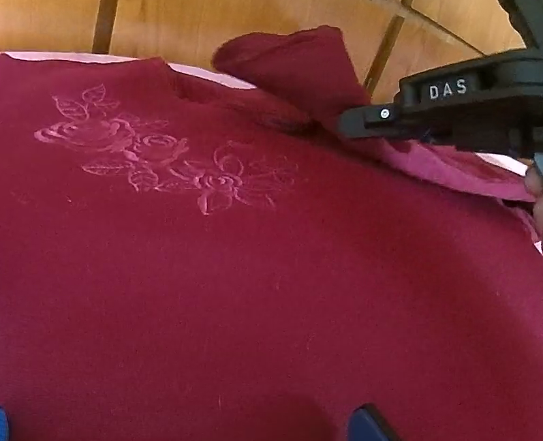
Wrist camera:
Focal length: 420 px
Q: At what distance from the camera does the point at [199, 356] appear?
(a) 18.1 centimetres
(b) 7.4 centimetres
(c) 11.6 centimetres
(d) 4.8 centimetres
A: c
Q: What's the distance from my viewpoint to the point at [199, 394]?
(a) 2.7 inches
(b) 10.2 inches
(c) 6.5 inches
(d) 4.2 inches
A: d
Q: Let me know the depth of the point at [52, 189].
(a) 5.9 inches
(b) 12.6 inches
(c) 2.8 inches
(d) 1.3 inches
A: a
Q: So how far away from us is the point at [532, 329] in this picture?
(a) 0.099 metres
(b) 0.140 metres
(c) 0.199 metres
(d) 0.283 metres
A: c
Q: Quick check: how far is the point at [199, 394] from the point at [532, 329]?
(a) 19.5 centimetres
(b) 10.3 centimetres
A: a
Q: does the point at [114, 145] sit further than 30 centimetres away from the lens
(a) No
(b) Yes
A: a
